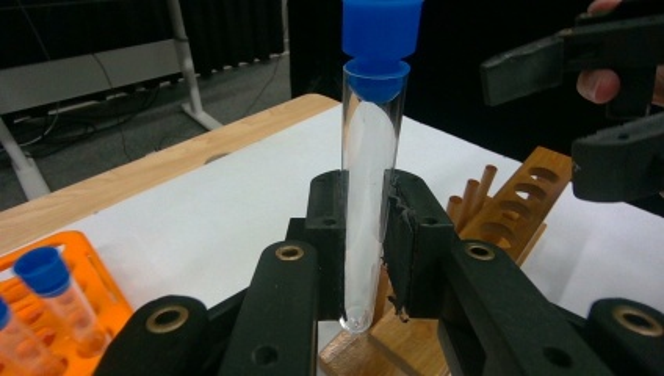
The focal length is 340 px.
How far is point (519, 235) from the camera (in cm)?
21.0
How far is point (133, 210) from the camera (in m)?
0.336
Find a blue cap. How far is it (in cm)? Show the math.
Location: (39, 268)
Opposite edges: (31, 251), (54, 296)
Size in the image = √((54 − 31)² + (296 − 251)²) = 51 px
True size ≈ 2.2 cm
Distance = focal length × true size ÷ size in the image = 340 × 2.2 ÷ 51 = 14.7 cm
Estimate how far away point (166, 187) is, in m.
0.367
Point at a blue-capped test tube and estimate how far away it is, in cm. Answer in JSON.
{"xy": [381, 21], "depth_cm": 5.4}
